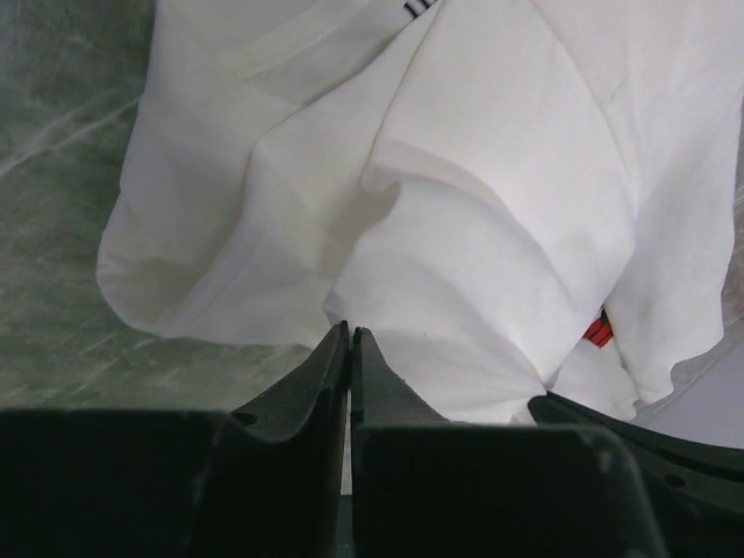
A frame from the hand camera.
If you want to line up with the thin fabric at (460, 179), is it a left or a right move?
right
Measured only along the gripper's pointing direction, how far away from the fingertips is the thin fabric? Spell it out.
eight centimetres
